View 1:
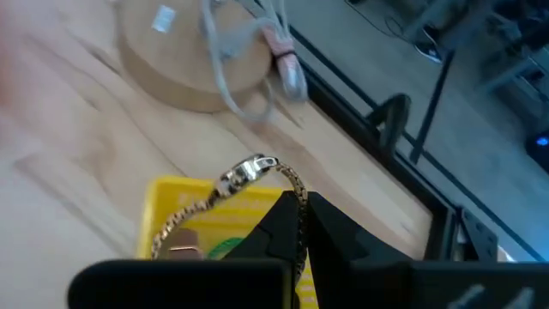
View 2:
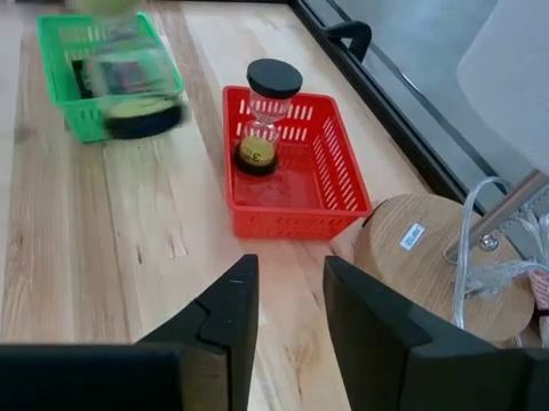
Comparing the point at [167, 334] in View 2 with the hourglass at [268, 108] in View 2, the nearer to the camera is the point at [167, 334] in View 2.
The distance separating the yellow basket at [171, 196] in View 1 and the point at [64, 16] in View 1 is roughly 0.21m.
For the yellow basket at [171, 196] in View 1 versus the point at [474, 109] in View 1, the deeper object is the point at [474, 109] in View 1.
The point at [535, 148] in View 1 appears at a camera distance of 2.66m.
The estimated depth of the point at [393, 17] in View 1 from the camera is 2.69m.
